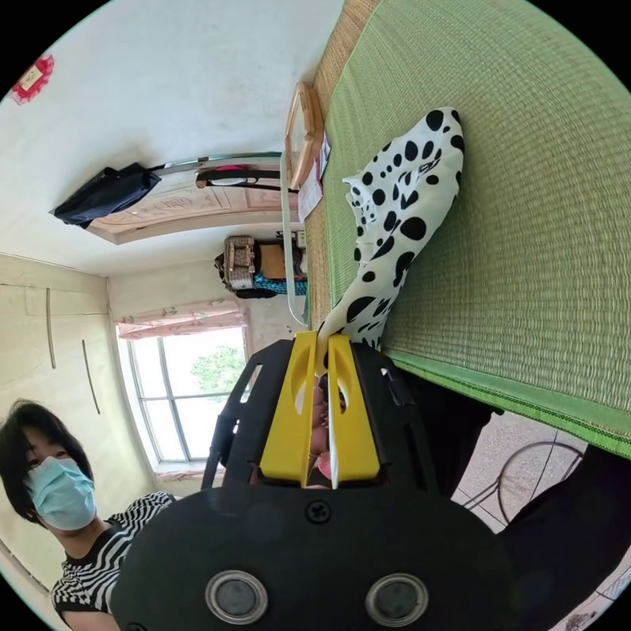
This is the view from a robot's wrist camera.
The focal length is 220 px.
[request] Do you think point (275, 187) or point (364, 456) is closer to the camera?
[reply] point (364, 456)
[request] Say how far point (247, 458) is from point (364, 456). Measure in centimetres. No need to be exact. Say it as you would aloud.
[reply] four centimetres
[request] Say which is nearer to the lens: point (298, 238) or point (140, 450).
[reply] point (298, 238)
